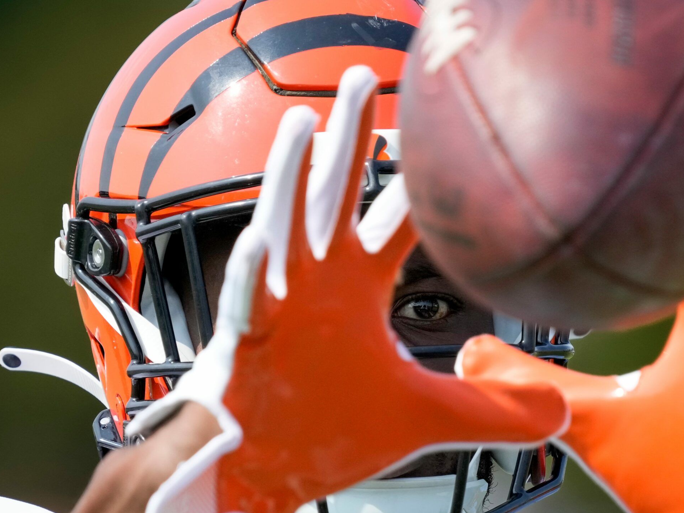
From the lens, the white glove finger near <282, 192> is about 62.7 centimetres away.
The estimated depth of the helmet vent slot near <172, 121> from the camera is 87.0 centimetres.
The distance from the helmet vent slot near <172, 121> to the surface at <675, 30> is 35.2 centimetres.
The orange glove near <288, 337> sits 63.6 centimetres from the camera.
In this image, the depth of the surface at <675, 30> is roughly 62.7 centimetres.
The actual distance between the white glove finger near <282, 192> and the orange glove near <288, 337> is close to 6.2 centimetres.
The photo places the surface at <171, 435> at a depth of 62.7 centimetres.
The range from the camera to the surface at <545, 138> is 61.7 centimetres.
